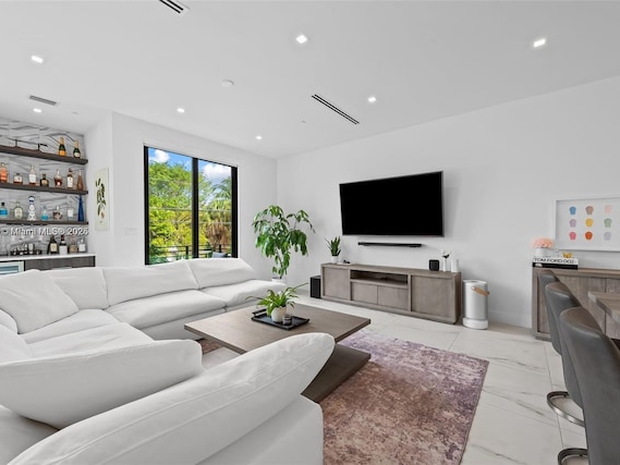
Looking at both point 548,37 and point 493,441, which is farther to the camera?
point 548,37

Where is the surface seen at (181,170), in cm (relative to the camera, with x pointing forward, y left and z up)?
(475, 215, 103)

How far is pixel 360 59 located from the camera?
2662mm

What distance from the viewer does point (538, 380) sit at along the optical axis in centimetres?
231

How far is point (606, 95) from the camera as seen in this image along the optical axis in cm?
315

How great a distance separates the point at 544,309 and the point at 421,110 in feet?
8.75

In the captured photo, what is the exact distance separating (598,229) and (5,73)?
6.24 metres

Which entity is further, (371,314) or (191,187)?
(191,187)

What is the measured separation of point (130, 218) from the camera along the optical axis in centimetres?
392

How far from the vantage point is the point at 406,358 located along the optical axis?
105 inches

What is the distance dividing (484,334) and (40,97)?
573cm

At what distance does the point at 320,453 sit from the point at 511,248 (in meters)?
3.64

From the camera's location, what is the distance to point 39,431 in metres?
0.71

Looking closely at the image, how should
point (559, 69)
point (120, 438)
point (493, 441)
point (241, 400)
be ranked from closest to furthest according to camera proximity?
point (120, 438) → point (241, 400) → point (493, 441) → point (559, 69)

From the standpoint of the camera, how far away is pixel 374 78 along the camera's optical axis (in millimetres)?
3015

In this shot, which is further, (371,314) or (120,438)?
(371,314)

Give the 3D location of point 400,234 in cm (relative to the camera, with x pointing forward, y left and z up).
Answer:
(440, -133, -3)

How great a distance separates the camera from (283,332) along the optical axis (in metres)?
2.22

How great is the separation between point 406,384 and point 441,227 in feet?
8.03

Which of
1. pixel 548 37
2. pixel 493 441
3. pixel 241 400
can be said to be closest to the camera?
pixel 241 400

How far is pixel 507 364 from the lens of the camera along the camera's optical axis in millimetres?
2586

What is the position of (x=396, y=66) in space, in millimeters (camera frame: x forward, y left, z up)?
(2813, -810, 1577)

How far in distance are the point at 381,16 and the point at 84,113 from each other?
3.87m
